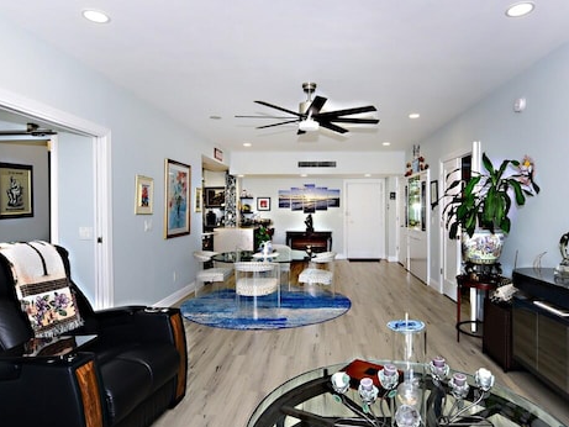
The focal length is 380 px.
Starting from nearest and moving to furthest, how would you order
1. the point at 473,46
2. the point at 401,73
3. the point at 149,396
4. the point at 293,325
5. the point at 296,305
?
the point at 149,396
the point at 473,46
the point at 401,73
the point at 293,325
the point at 296,305

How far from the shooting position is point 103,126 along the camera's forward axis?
374cm

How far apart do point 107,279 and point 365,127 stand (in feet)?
13.1

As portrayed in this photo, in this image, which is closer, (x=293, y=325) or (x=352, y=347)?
(x=352, y=347)

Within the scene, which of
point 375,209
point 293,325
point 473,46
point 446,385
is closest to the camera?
point 446,385

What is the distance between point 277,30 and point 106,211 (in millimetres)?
2325

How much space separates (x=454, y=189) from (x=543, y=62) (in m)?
2.28

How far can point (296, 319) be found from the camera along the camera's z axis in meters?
4.53

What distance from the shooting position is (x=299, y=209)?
9725 millimetres

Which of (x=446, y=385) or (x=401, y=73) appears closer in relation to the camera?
(x=446, y=385)

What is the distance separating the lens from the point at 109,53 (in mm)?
3200

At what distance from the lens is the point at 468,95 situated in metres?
4.09

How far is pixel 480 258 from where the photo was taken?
3.38 meters

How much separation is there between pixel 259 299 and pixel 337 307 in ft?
3.88

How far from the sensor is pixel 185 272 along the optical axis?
228 inches

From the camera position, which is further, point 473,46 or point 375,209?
point 375,209

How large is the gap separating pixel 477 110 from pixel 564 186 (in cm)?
189

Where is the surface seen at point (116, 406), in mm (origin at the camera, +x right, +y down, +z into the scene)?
(-801, 932, 1895)

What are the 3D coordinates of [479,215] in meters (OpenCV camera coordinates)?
(1.82, 0.02, 3.42)

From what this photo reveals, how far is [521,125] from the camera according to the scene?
3391mm

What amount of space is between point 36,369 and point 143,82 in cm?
291

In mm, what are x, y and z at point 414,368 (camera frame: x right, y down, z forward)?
(687, 817, 1957)

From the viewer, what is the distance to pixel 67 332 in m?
2.41
